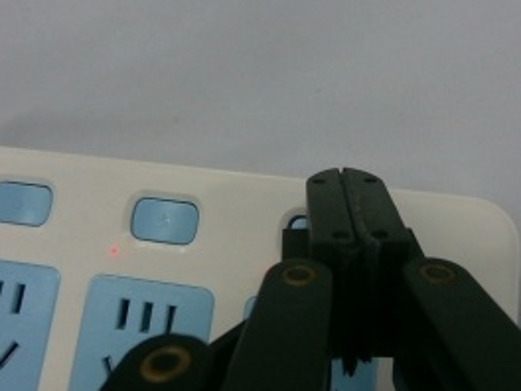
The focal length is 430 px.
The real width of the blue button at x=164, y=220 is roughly 11 millimetres.
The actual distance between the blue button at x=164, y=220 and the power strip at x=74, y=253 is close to 26 millimetres.
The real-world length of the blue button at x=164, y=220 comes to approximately 17 millimetres.
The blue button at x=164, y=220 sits 114 millimetres from the camera.
